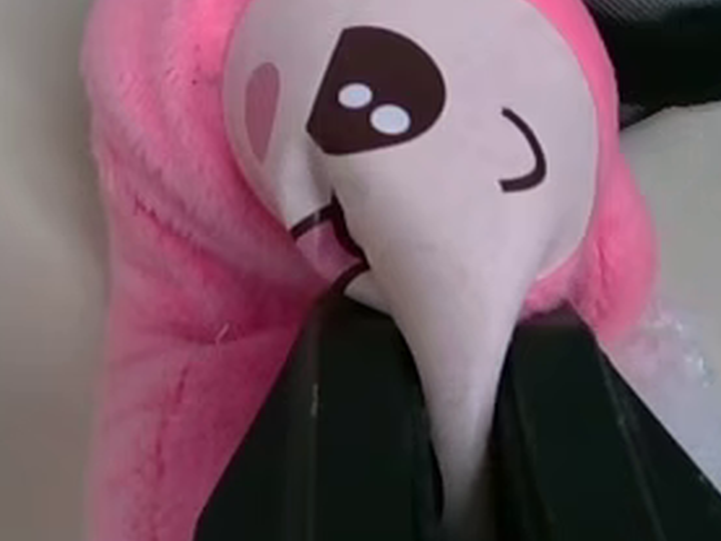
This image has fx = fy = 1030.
### Tell me the distance from the viewpoint to the surface at 602,89.
about 102 millimeters

### Is the distance from the camera to the surface at 22,329 greater than the distance to the pink plush toy at 355,89? (yes/no)
yes

### Range to the surface at 279,113?
about 87 millimeters

### Is the surface at 649,279 less than 240 millimeters from the camera? (yes/no)
yes

